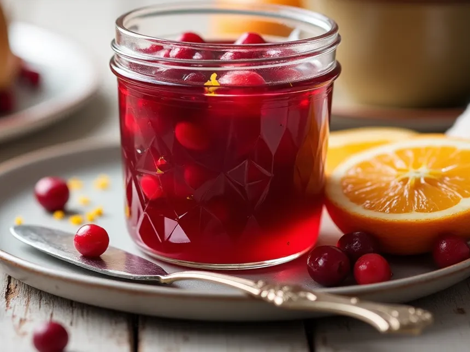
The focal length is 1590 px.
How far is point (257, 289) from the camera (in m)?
0.55
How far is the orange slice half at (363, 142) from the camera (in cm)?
67.1
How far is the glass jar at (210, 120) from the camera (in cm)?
59.1
